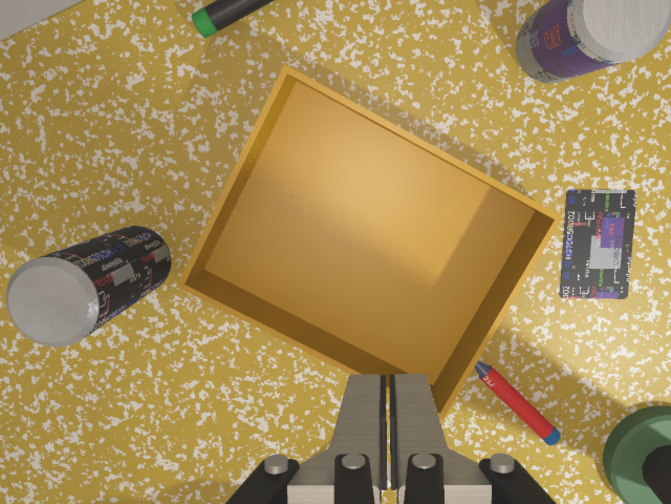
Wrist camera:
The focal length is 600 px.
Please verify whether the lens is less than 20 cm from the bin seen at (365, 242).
No.
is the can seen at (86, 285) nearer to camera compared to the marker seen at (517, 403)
Yes.
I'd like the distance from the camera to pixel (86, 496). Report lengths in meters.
Approx. 0.519 m.
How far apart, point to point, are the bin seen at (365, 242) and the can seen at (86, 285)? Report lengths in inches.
Approx. 8.0 in.
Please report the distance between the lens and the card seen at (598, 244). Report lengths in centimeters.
Approx. 45.3 cm.
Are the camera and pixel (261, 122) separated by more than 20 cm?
Yes.
